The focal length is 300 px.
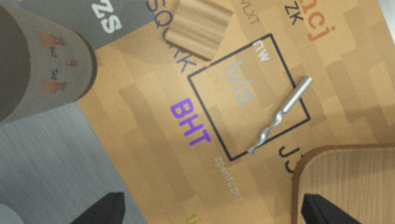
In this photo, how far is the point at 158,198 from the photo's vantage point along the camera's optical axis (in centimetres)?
23.5

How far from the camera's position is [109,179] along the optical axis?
0.759 feet

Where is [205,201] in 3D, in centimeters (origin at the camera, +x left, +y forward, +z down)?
(-0.7, 23.8, 7.0)

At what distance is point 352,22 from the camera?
22.9 cm

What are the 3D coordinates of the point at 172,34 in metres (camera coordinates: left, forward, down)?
(0.015, 0.187, -0.048)

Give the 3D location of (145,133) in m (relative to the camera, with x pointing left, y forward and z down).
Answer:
(0.039, 0.227, 0.016)

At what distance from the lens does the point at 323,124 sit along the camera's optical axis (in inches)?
9.37

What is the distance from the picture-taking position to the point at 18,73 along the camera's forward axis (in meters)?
0.107

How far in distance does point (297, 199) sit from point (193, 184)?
0.080 meters

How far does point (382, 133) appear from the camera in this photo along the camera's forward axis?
0.243 metres

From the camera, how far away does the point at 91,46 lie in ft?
0.703

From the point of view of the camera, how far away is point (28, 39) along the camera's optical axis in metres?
0.115

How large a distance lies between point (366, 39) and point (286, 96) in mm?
76

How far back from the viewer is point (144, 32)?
0.712 ft

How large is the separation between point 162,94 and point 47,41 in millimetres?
100
